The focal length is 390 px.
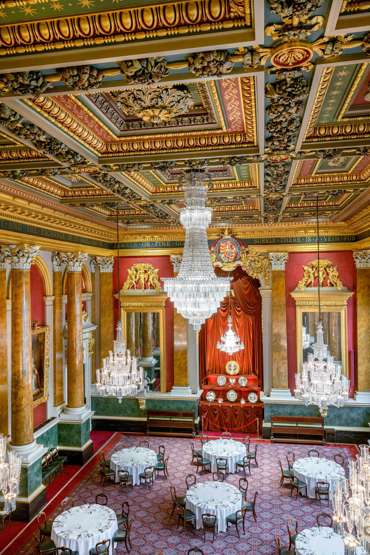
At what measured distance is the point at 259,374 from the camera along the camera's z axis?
1331 centimetres

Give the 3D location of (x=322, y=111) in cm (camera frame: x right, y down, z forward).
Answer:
(148, -178, 419)

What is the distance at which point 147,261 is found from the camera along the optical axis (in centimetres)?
1324

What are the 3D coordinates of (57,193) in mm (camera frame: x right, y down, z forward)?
(-2534, -1664, 7785)

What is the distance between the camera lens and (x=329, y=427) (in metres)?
11.7

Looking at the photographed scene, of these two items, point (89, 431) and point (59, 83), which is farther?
point (89, 431)

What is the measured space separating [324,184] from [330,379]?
4.22 meters

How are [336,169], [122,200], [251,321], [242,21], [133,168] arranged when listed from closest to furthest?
1. [242,21]
2. [133,168]
3. [336,169]
4. [122,200]
5. [251,321]

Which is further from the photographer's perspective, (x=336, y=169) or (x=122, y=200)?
(x=122, y=200)

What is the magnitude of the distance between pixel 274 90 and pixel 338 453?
1049 cm

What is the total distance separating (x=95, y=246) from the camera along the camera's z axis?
12102 millimetres

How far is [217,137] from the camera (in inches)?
186

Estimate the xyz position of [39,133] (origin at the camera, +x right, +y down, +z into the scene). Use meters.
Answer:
(-1.59, -1.58, 4.28)

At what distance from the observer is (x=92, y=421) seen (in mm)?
13258

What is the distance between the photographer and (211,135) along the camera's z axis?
4699 millimetres

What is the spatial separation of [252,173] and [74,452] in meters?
8.80

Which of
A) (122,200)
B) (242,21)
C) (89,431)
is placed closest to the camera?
(242,21)

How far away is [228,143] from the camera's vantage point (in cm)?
477

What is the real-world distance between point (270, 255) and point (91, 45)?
397 inches

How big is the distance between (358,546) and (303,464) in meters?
3.17

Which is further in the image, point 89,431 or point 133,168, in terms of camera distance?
point 89,431

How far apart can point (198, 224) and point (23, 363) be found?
524 cm

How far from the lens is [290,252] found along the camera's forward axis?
480 inches
